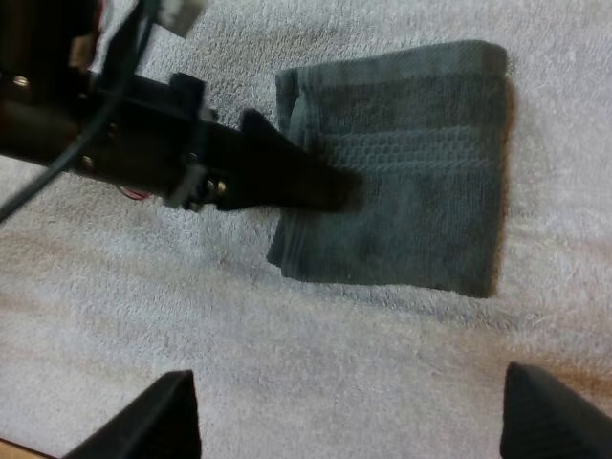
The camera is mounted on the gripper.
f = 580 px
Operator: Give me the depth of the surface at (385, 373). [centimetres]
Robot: 36.3 cm
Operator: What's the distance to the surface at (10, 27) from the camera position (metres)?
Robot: 0.242 m
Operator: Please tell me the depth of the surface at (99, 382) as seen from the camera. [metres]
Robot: 0.425 m
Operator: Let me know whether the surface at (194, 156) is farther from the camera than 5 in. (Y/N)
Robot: Y
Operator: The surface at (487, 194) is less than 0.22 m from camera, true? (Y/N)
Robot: N
